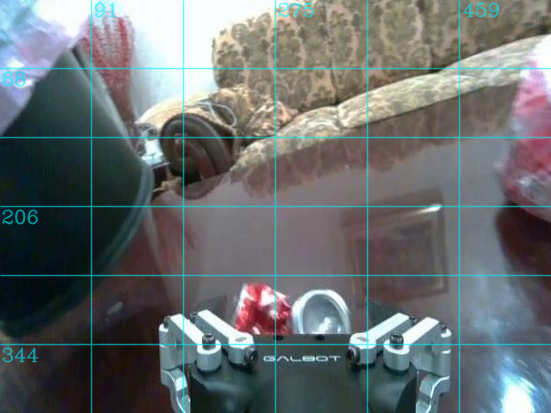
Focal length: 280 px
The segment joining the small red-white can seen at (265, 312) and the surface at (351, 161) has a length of 47.9 centimetres.
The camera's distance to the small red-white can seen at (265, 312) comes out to 26.2 centimetres.
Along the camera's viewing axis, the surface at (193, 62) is 220.3 centimetres out.
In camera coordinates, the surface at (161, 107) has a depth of 189.7 centimetres.
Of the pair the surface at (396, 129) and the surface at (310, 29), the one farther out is the surface at (310, 29).
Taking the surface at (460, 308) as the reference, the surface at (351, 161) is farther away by 40.0 centimetres.
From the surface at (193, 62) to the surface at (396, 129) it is 189.2 centimetres.
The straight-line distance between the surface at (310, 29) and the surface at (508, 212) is 162.2 centimetres.
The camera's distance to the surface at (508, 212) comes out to 36.0 centimetres.
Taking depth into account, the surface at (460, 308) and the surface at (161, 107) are 198.8 centimetres apart.
